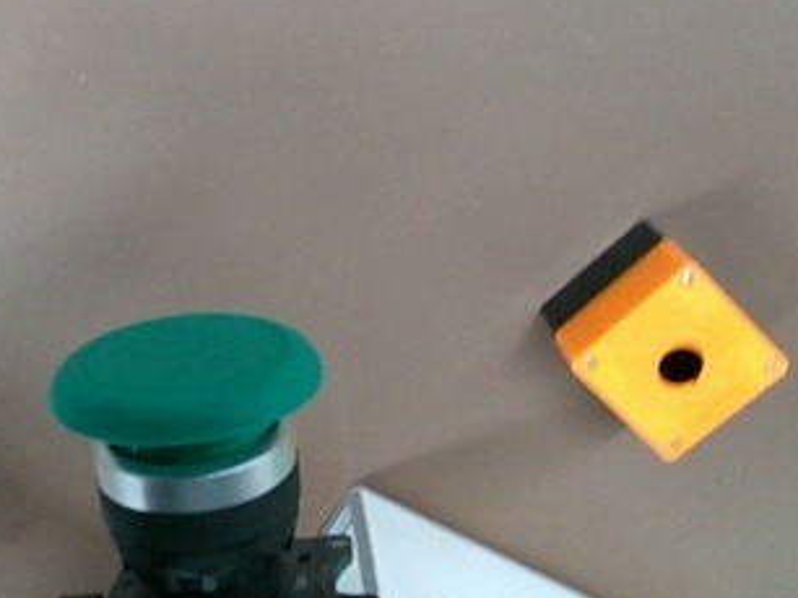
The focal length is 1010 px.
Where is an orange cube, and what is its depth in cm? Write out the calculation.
Position in the image: (666, 341)
Edge pixels: (588, 268), (730, 417)
Apparent size = √((730 − 588)² + (417 − 268)²) = 206 px
Physical size ≈ 9.7 cm
Distance from the camera = focal length × physical size ÷ apparent size = 1010 × 9.7 ÷ 206 = 47.6 cm
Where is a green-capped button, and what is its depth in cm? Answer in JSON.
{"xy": [191, 409], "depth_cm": 13.3}
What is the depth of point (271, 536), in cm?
14.1
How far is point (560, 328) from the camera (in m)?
0.49
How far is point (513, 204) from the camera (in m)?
0.50
